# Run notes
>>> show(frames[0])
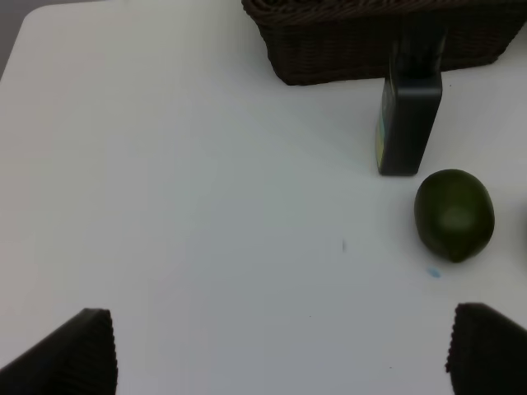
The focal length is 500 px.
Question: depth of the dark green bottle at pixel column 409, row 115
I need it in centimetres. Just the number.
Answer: 38.2

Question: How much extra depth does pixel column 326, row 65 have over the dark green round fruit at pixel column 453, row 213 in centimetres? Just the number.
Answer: 12.2

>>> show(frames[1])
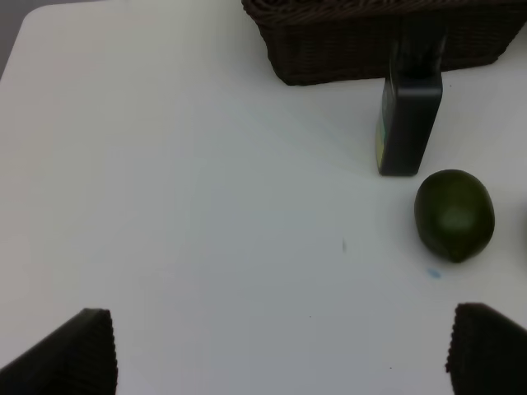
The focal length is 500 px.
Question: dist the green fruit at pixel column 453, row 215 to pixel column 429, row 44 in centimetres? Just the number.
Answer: 12.3

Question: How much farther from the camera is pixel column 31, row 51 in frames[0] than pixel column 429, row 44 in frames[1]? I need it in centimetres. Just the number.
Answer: 21.5

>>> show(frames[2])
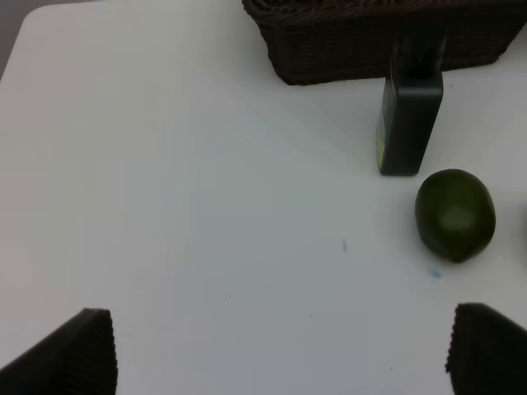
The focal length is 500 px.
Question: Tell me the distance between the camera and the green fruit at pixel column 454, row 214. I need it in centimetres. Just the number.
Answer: 36.8

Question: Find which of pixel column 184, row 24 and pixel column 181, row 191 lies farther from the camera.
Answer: pixel column 184, row 24

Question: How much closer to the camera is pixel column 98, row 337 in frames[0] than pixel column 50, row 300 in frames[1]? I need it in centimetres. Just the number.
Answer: 28.2

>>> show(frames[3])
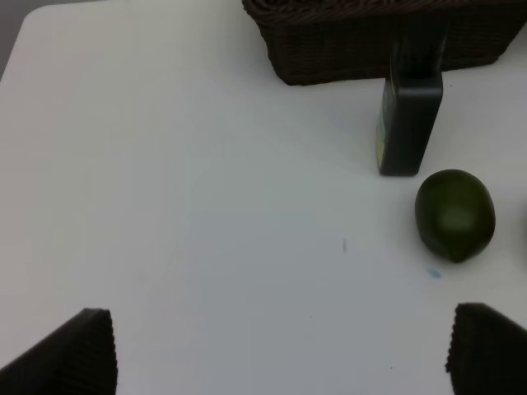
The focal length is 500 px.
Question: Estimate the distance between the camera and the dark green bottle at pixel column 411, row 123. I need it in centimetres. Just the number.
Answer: 38.9

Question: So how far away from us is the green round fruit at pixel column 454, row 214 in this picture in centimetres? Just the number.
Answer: 36.9

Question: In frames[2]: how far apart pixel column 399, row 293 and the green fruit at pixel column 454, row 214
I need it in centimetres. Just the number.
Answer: 7.2

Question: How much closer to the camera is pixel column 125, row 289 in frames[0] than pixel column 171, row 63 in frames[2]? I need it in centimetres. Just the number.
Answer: 15.2

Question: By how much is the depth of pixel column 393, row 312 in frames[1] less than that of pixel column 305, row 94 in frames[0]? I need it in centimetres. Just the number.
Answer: 13.7

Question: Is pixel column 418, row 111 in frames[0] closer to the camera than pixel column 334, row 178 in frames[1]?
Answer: yes

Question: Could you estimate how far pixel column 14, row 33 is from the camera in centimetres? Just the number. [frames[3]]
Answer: 58.7

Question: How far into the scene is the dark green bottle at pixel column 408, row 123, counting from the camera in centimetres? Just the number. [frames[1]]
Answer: 38.8

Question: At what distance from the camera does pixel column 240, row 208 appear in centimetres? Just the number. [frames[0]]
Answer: 43.3

